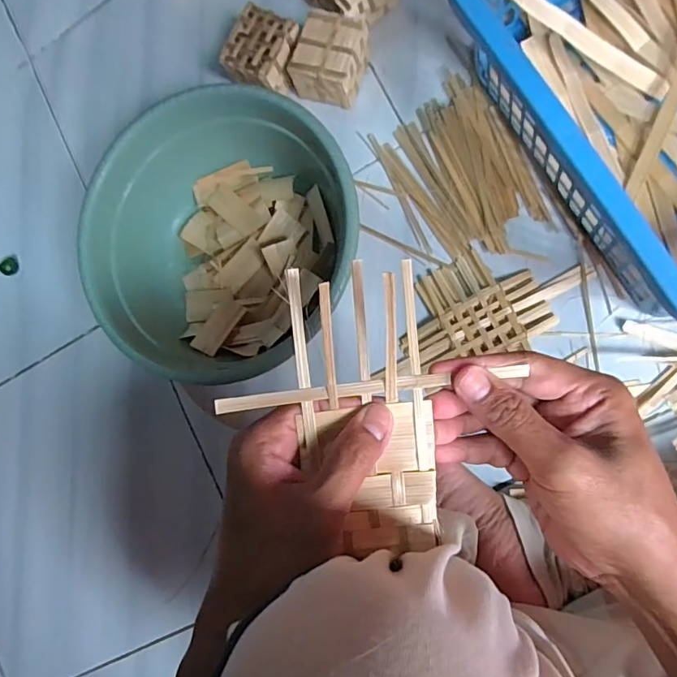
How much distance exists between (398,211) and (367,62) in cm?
17.3

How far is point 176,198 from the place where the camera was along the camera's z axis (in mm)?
595

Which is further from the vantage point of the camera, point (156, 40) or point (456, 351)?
point (156, 40)

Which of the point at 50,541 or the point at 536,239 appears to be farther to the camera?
the point at 50,541

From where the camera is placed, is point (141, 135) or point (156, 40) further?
point (156, 40)

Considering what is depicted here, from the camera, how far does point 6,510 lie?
65.4 centimetres

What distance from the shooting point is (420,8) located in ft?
1.94

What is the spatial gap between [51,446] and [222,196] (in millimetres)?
405

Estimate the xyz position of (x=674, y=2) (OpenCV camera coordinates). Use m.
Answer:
(0.328, -0.324, 0.501)

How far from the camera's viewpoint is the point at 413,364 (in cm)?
24.9

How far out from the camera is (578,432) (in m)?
0.23

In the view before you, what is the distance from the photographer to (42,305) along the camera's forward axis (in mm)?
663

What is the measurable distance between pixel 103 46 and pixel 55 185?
19.3 centimetres

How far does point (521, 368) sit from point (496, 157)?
38.1 cm

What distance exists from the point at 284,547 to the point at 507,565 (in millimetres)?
307

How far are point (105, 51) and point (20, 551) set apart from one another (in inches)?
26.76

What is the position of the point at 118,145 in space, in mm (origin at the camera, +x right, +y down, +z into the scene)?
(-230, -199, 530)

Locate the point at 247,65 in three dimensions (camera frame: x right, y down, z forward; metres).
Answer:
(-0.102, -0.303, 0.576)

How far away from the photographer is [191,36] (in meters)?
0.65

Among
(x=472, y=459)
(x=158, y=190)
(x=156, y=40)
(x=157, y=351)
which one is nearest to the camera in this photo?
(x=472, y=459)

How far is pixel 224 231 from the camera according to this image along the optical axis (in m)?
0.59

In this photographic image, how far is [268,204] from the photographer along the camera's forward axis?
0.58 metres

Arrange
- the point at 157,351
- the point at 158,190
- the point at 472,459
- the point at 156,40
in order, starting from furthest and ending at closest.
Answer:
1. the point at 156,40
2. the point at 158,190
3. the point at 157,351
4. the point at 472,459
